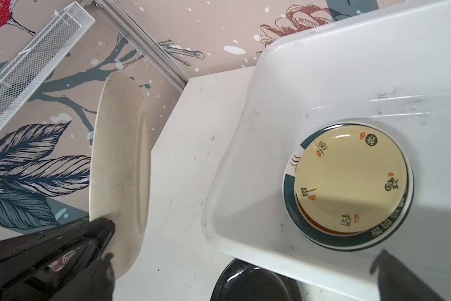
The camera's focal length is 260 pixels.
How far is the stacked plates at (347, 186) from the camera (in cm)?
35.3
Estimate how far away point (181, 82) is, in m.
0.909
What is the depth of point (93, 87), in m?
0.718
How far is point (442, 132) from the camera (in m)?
0.361
